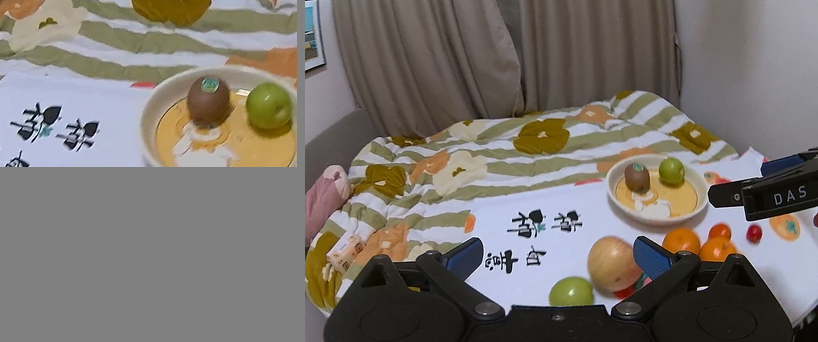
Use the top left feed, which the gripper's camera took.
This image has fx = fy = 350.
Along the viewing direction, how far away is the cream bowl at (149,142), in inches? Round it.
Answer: It's roughly 15 inches from the lens.
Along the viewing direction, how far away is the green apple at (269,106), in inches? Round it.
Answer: It's roughly 15 inches from the lens.
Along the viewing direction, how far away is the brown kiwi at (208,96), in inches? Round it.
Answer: It's roughly 16 inches from the lens.
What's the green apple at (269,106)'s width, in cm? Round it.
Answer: About 5 centimetres, judging by the image.
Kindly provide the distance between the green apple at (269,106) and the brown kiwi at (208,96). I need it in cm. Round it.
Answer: I'd say 7 centimetres.
